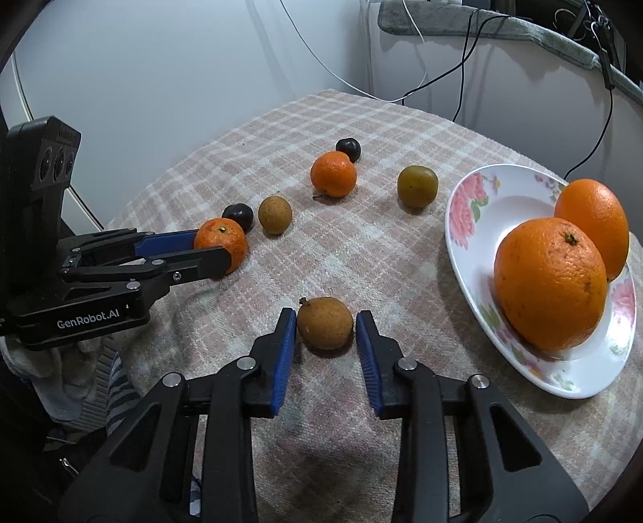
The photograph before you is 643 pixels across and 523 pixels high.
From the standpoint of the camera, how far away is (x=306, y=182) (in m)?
0.22

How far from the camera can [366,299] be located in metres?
0.14

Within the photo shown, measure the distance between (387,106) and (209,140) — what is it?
0.28 meters

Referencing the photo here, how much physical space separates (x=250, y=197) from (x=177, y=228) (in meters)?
0.08

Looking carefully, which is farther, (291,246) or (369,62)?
(369,62)

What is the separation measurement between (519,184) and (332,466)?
0.23 metres

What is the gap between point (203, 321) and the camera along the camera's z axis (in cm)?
14.3

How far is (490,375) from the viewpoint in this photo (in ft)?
0.31

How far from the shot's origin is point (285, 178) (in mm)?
228

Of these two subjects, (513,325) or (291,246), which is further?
(291,246)

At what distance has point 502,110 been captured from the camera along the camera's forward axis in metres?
0.30

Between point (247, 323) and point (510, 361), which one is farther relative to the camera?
point (247, 323)

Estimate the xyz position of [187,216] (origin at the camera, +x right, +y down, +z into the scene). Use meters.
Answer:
(-0.132, -0.037, 0.212)

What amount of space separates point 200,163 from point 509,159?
387 mm

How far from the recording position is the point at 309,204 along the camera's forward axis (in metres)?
0.20

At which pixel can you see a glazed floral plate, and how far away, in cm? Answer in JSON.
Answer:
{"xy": [488, 189], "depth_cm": 15.0}

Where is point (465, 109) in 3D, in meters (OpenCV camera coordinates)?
(0.276, -0.284, 0.364)

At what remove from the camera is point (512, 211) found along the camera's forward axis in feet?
0.49
